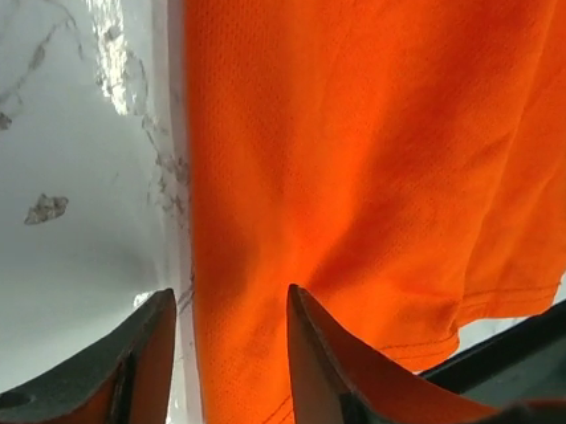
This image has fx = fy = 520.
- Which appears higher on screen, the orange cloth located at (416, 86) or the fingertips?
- The orange cloth located at (416, 86) is higher in the image.
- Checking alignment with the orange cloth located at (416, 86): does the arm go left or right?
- Looks like right.
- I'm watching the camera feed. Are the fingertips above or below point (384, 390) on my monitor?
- In the picture, the fingertips are above point (384, 390).
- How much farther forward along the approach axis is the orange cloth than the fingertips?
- The orange cloth: 5.7 centimeters.
